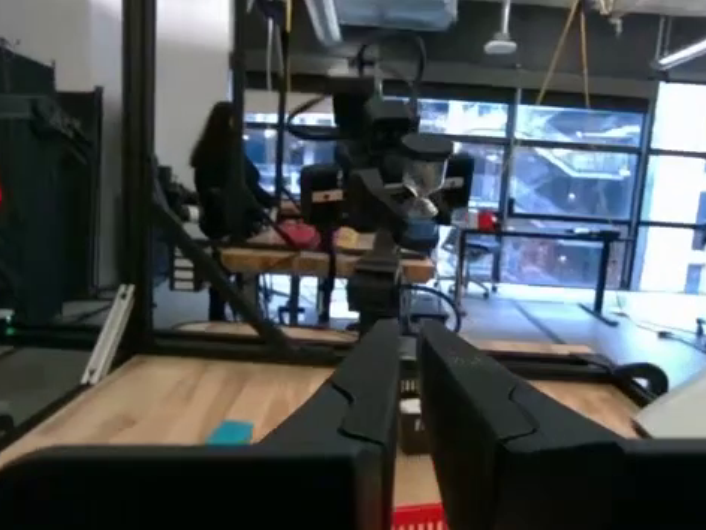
- Pixel column 687, row 244 — depth in centimeters?
- 424 centimetres
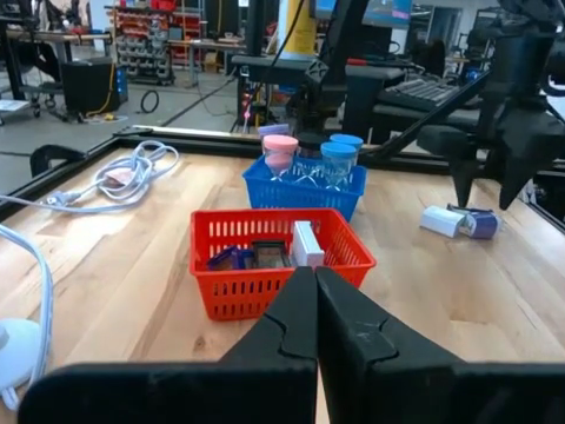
- Pixel column 378, row 356 — depth in centimeters?
- 6 centimetres
